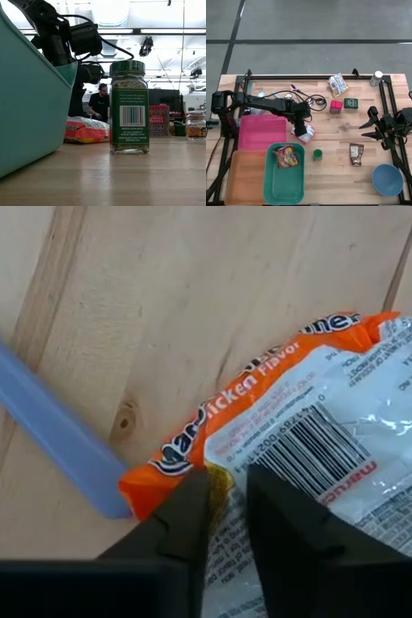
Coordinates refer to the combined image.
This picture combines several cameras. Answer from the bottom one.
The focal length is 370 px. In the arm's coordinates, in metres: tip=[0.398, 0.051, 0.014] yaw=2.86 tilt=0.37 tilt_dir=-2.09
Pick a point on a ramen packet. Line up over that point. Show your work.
Ramen packet: pixel (362, 445)
Spot straight below the gripper: (227, 480)
Error right in the image ≈ 0.034 m
Error up in the image ≈ 0.011 m
Image right, in the arm's axes = (cos(yaw), sin(yaw)) = (cos(2.86), sin(2.86)) = (-0.961, 0.278)
Image up, in the arm's axes = (-sin(yaw), cos(yaw)) = (-0.278, -0.961)
Move = error right × image right + error up × image up = 0.034 × (-0.961, 0.278) + 0.011 × (-0.278, -0.961) = (-0.036, -0.001) m
New position = tip + move = (0.398, 0.051) + (-0.036, -0.001) = (0.362, 0.050) m
Distance to move = √((-0.036)² + (-0.001)²) = 0.036 m
Lined up to begin with (within 0.02 m)? 0.036 ≥ 0.02, so no
